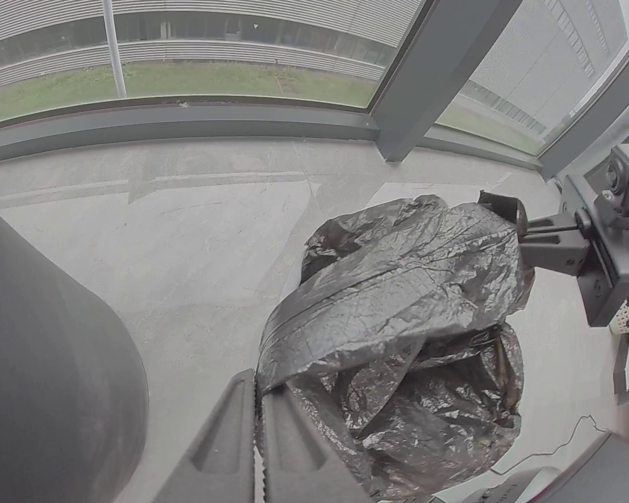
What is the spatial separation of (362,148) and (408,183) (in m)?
0.153

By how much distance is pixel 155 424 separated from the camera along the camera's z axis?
263 mm

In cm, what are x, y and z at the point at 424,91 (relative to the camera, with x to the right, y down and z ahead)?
(26.8, -35.8, 52.0)

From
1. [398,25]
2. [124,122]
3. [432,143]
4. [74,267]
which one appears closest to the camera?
[74,267]

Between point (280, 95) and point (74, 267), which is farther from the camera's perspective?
point (280, 95)

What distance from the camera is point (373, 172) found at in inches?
25.02

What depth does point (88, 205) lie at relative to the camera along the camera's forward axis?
13.08 inches

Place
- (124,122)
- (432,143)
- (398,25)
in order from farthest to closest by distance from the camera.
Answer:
(432,143) > (398,25) > (124,122)

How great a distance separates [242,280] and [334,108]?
51.3 cm

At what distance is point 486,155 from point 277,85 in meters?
0.920

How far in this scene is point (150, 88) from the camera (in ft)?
1.317

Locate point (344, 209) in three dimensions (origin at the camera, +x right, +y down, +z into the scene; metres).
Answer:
(0.066, -0.090, 0.554)

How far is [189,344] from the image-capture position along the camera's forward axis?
1.063 feet

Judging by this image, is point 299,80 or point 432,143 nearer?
point 299,80

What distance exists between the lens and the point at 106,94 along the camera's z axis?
1.180 feet

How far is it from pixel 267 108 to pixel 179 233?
36.3 centimetres

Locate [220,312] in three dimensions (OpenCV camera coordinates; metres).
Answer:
(-0.139, 0.095, 0.361)

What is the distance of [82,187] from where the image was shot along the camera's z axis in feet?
1.106

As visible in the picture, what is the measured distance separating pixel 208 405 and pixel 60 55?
2.194 ft

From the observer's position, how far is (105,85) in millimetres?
344

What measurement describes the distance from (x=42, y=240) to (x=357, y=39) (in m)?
0.759

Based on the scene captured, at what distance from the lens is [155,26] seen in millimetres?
300

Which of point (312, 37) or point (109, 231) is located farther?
point (312, 37)
